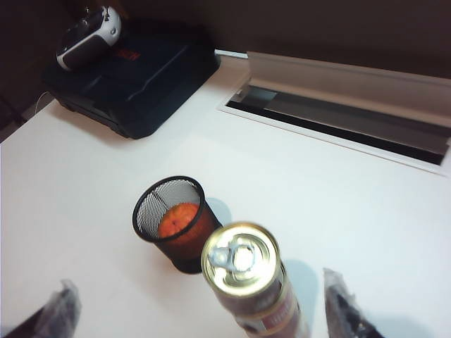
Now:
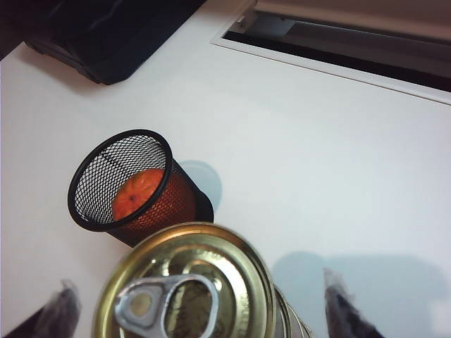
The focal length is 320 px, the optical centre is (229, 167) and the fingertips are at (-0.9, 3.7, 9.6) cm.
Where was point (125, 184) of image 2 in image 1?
[168, 213]
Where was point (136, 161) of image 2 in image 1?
[174, 198]
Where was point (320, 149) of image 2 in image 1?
[304, 190]
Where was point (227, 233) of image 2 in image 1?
[257, 226]
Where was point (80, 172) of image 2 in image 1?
[139, 204]
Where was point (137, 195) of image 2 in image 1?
[177, 220]
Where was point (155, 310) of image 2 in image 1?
[228, 257]
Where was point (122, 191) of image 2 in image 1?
[166, 218]
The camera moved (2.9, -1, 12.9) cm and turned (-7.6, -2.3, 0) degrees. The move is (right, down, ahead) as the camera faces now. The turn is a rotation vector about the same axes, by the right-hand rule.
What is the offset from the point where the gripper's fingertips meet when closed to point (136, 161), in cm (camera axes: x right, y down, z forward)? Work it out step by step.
Same point in image 1: (174, 198)
Lens distortion: small
Corrected for the turn = (174, 198) rotated by (7.6, 2.3, 0) degrees = (187, 155)
Disparity in x = 187 - 136 = 51 px
Pixels from centre = 187 - 229 = -42 px
Depth = (focal length * move right - pixels from centre * move ahead) / disparity = (320 * 2.9 - (-42) * 12.9) / 51 = (928 - (-541.8)) / 51 = 1469.8 / 51 = 28.8 cm
Right of the camera = (x - centre x) * depth / focal length = (136 - 229) * 28.8 / 320 = -8.4 cm
Down from the camera = (y - centre y) * depth / focal length = (161 - 167) * 28.8 / 320 = -0.5 cm
From the fingertips = (right, down, depth) - fingertips = (-8.4, -0.5, 28.8) - (-0.9, 3.7, 9.6) = (-7.5, -4.2, 19.2) cm
Between the fingers? no
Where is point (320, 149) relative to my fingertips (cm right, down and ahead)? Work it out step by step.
Same point in image 1: (304, 190)
Lens distortion: small
Corrected for the turn = (304, 190) rotated by (7.6, 2.3, 0) degrees = (318, 148)
Disparity in x = 318 - 320 = -2 px, too small to triangulate
Depth ≈ 32.0 cm
Right of the camera = (x - centre x) * depth / focal length = (320 - 229) * 32.0 / 320 = 9.1 cm
Down from the camera = (y - centre y) * depth / focal length = (149 - 167) * 32.0 / 320 = -1.8 cm
From the fingertips = (right, down, depth) - fingertips = (9.1, -1.8, 32.0) - (-0.9, 3.7, 9.6) = (10.0, -5.5, 22.4) cm
Between the fingers? no
